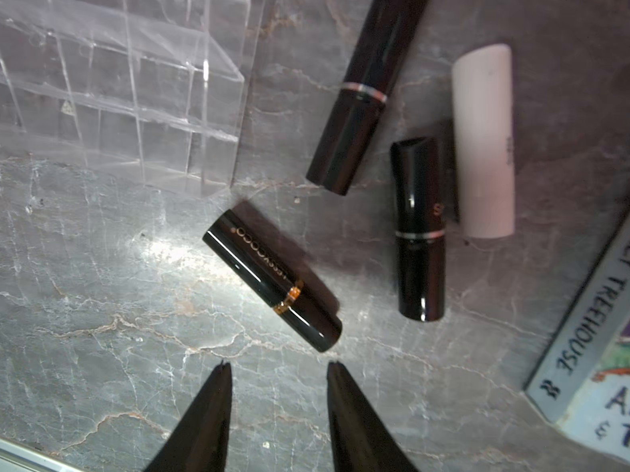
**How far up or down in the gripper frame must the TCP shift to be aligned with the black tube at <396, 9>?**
110 mm up.

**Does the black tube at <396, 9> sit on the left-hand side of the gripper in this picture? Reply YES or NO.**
NO.

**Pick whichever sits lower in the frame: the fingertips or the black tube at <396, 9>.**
The fingertips.

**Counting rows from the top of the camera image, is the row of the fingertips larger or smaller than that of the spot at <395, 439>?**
Smaller.

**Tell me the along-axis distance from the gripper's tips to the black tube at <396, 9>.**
60 mm.

